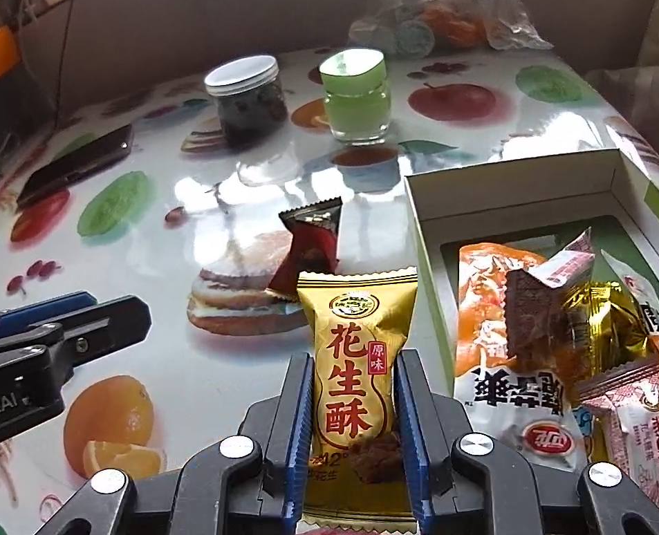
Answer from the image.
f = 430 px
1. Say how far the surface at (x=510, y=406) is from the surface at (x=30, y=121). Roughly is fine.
84 centimetres
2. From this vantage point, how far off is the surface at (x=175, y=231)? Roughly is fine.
30 centimetres
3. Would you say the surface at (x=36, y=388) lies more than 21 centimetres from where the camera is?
No
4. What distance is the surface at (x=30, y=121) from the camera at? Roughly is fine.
61 centimetres
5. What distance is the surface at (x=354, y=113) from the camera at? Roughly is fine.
32 centimetres
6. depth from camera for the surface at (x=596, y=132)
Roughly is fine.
29 centimetres
